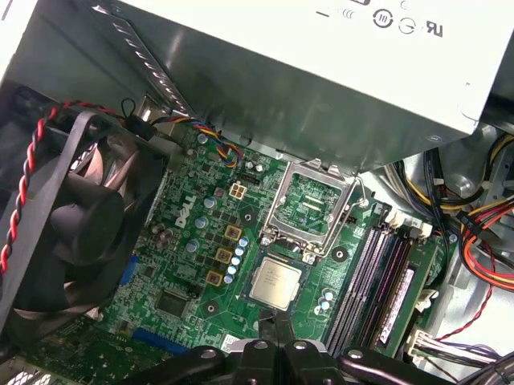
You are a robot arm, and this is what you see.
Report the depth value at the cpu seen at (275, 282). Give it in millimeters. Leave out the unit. 236
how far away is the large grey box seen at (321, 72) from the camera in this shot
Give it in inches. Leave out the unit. 4.1
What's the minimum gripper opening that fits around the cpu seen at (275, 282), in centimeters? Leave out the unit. 3.3
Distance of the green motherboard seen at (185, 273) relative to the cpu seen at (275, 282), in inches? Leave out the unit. 2.7
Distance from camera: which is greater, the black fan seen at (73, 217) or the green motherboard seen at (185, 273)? green motherboard
